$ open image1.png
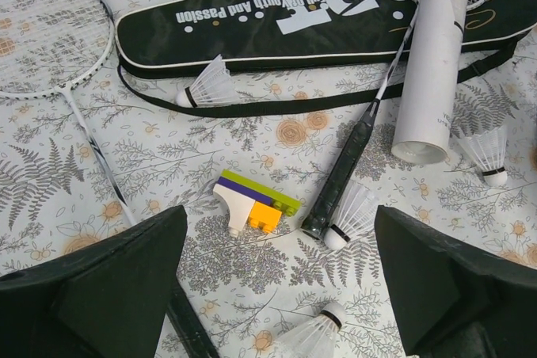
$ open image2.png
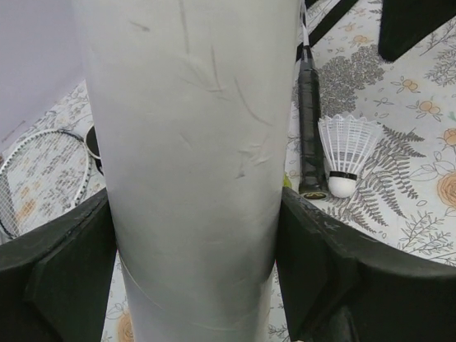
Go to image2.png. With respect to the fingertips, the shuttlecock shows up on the right side of the frame.
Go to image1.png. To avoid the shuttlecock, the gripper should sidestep left.
